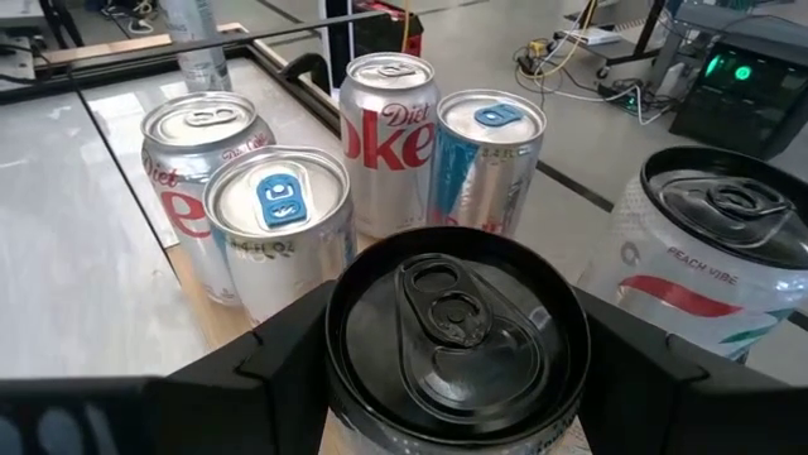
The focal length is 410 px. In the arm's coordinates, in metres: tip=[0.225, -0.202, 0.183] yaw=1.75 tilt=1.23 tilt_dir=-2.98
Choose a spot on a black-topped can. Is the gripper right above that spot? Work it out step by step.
Black-topped can: pixel (456, 321)
Spot straight below the gripper: (449, 300)
Error right in the picture ≈ -0.001 m
Error up in the picture ≈ -0.019 m
Picture right, in the arm's axes = (cos(yaw), sin(yaw)) = (cos(1.75), sin(1.75)) = (-0.178, 0.984)
Picture up, in the arm's axes = (-sin(yaw), cos(yaw)) = (-0.984, -0.178)
Move = error right × picture right + error up × picture up = -0.001 × (-0.178, 0.984) + (-0.019) × (-0.984, -0.178) = (0.019, 0.002) m
Goal = tip + move = (0.225, -0.202) + (0.019, 0.002) = (0.244, -0.200) m
Distance to move = √(0.019² + 0.002²) = 0.019 m
Lined up (within 0.02 m)? 0.019 < 0.02, so yes
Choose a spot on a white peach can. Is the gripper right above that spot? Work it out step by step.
White peach can: pixel (713, 253)
Spot straight below the gripper: (449, 300)
Error right in the picture ≈ 0.069 m
Error up in the picture ≈ 0.008 m
Picture right, in the arm's axes = (cos(yaw), sin(yaw)) = (cos(1.75), sin(1.75)) = (-0.178, 0.984)
Picture up, in the arm's axes = (-sin(yaw), cos(yaw)) = (-0.984, -0.178)
Move = error right × picture right + error up × picture up = 0.069 × (-0.178, 0.984) + 0.008 × (-0.984, -0.178) = (-0.020, 0.066) m
Goal = tip + move = (0.225, -0.202) + (-0.020, 0.066) = (0.205, -0.136) m
Distance to move = √((-0.020)² + 0.066²) = 0.069 m
Lined up (within 0.02 m)? 0.069 ≥ 0.02, so no
